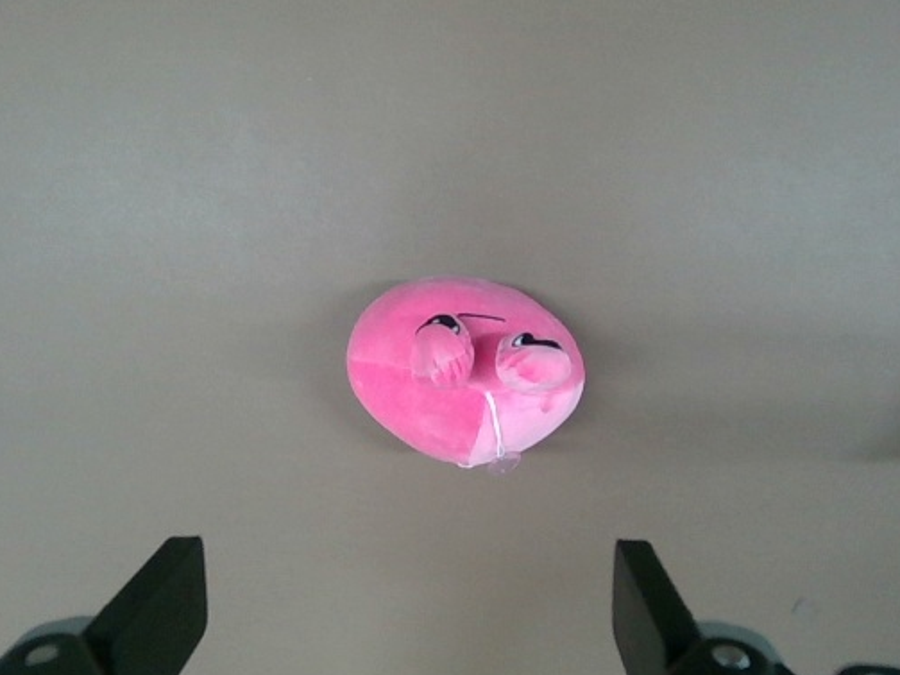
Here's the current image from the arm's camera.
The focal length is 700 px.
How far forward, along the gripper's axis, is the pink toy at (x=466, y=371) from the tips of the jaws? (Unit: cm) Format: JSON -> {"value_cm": 30.9}
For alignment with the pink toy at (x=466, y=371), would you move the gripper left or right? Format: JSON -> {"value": "right"}
